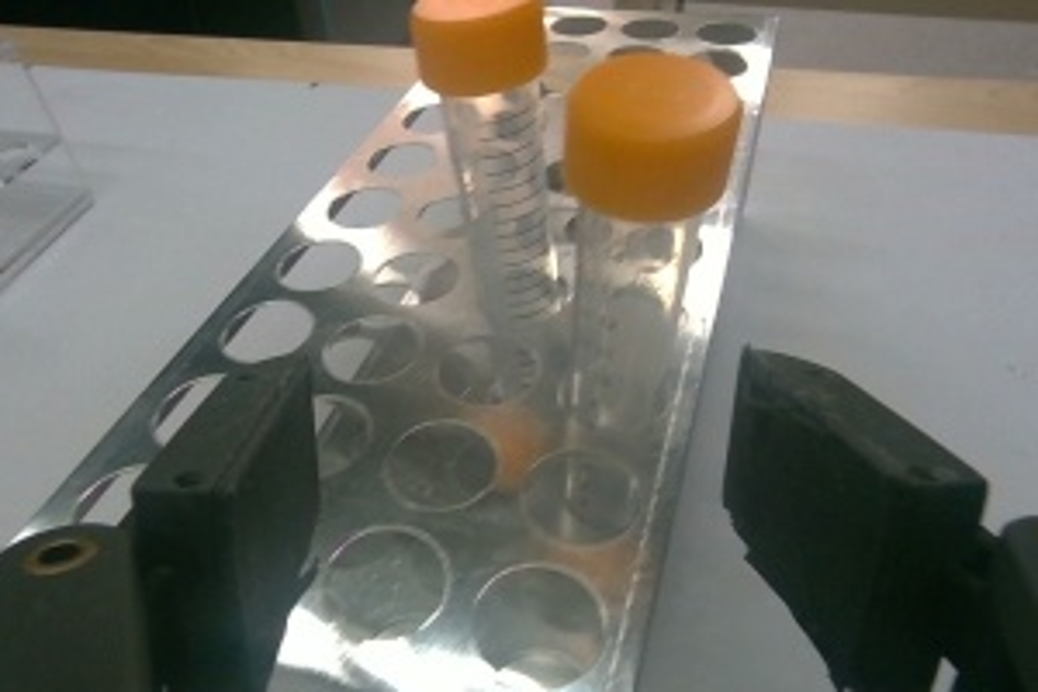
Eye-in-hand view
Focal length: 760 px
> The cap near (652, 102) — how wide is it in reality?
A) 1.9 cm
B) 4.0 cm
A
